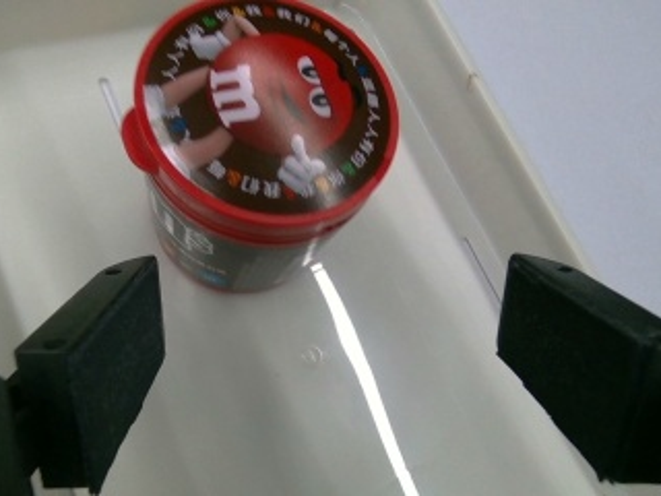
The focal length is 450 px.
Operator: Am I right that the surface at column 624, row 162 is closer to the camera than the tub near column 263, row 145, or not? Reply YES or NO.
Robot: NO
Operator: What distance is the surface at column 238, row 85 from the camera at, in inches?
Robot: About 4.1 inches.
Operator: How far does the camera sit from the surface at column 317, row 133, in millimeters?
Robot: Close to 105 millimeters.
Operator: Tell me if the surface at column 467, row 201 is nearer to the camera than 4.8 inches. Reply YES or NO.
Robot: NO
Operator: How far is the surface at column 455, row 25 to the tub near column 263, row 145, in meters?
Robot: Around 0.199 meters.
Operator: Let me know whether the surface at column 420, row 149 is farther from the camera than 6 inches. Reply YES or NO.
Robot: YES
